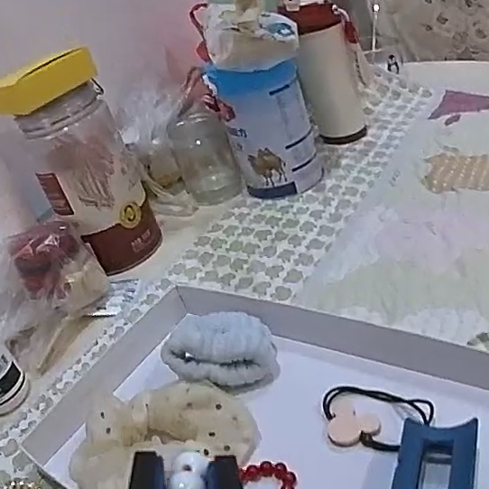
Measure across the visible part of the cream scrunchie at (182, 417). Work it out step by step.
Physical size ≈ 13.3 cm
Opposite edges: (69, 466), (242, 405)
Size in the image = √((242 − 69)² + (466 − 405)²) = 183 px
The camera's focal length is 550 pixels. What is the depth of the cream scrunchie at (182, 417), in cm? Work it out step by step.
Distance = focal length × physical size ÷ size in the image = 550 × 13.3 ÷ 183 = 40.0 cm
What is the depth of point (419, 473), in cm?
29.4
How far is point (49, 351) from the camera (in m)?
0.547
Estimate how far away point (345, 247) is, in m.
0.521
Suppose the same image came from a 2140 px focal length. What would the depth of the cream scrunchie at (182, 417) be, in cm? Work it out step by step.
Distance = focal length × physical size ÷ size in the image = 2140 × 13.3 ÷ 183 = 155.5 cm
